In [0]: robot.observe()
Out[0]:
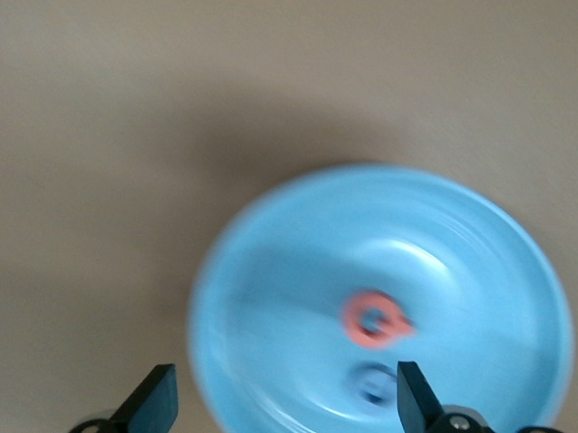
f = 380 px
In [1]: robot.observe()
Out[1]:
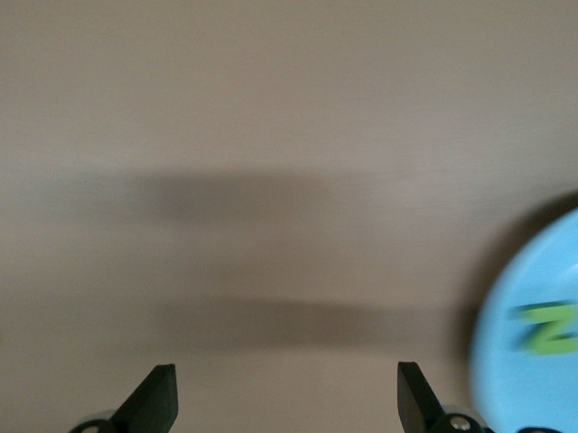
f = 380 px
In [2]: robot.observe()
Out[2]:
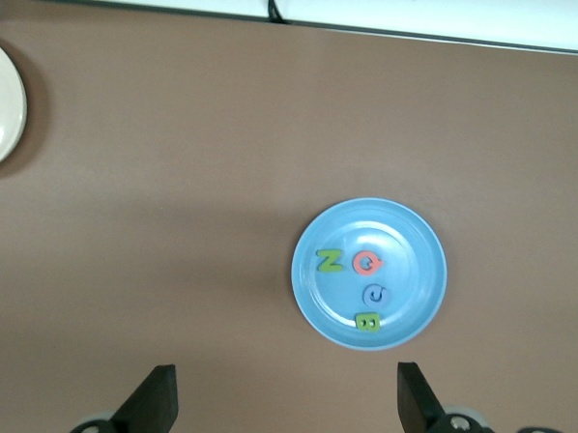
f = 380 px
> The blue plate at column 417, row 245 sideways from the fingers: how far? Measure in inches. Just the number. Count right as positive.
+6.0
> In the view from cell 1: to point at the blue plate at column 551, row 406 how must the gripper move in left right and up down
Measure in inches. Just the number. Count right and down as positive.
[+6.2, +2.1]
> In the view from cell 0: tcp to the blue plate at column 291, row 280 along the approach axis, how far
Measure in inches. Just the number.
2.1
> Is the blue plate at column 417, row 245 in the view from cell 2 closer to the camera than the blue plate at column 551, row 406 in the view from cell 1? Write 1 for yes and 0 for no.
0
